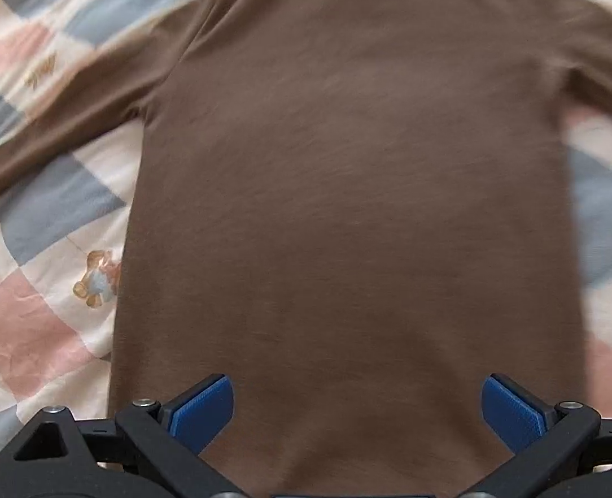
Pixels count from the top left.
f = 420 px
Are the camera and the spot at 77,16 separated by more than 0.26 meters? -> yes
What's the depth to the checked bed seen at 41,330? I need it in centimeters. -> approximately 33.9 centimeters
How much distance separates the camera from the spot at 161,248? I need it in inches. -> approximately 12.6 inches
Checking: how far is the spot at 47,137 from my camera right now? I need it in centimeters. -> approximately 39.8 centimeters
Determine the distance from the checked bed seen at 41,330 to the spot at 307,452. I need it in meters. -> approximately 0.274 meters
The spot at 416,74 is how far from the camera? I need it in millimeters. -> approximately 306 millimeters
